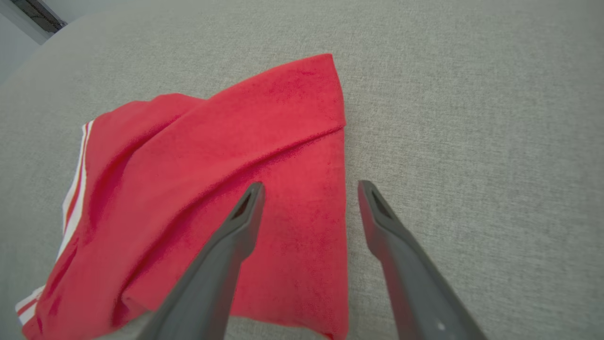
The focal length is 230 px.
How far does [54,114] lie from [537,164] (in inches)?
18.30

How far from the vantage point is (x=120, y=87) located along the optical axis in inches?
10.02

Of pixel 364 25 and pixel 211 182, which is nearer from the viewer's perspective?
pixel 211 182

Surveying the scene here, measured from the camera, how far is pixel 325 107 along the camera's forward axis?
15.0cm

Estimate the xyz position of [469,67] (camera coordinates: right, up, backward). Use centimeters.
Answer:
(13.0, 8.1, -18.0)

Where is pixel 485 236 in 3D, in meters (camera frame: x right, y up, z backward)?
(0.103, -0.037, -0.130)

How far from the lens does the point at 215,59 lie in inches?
9.38

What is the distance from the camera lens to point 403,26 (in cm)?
21.6

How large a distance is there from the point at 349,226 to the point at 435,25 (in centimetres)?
20.3

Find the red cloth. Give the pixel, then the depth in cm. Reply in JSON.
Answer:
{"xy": [226, 156], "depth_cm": 15.0}

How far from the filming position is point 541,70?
169 millimetres

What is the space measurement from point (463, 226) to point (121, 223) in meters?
0.214

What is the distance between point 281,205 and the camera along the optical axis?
134 millimetres

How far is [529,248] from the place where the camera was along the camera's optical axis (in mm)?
124

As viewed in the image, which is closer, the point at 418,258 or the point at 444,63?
the point at 418,258

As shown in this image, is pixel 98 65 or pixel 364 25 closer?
pixel 364 25

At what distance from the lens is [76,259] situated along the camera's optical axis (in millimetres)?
156

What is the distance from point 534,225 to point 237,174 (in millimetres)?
172
